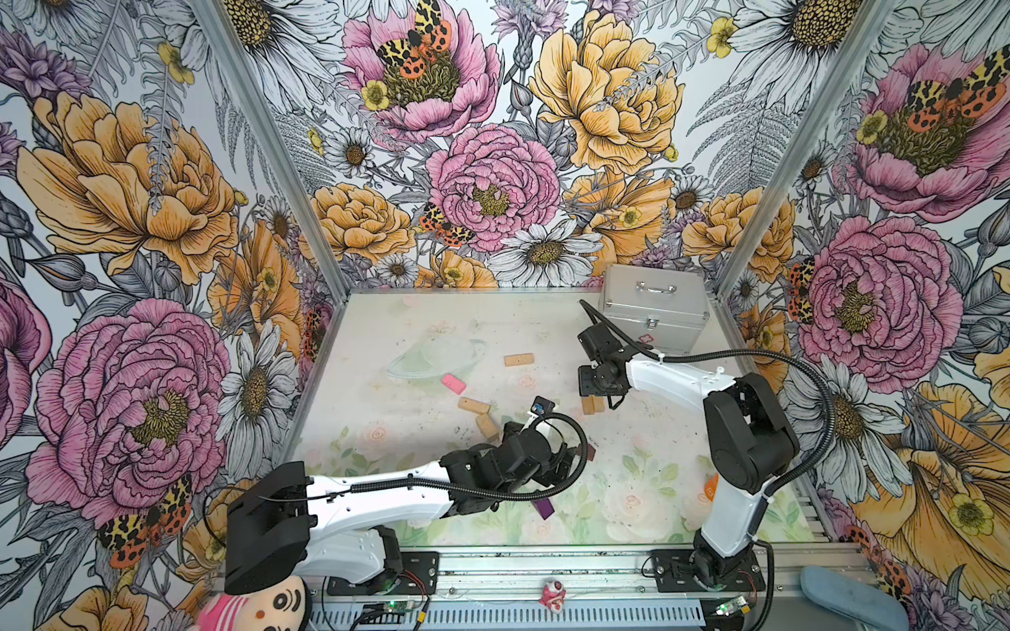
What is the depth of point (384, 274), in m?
1.23
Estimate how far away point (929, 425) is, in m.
0.66
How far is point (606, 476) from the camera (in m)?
0.88
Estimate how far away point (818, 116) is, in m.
0.85
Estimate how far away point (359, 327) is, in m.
1.16
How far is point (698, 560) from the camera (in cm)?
67.5
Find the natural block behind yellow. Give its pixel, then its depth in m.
(515, 359), 1.059 m
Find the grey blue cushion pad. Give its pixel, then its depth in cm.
(841, 593), 71.0 cm
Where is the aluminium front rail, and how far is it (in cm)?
(666, 582), 74.1 cm
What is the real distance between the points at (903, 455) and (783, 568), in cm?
30.5
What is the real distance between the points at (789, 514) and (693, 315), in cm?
46.2
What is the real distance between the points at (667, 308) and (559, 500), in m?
0.52
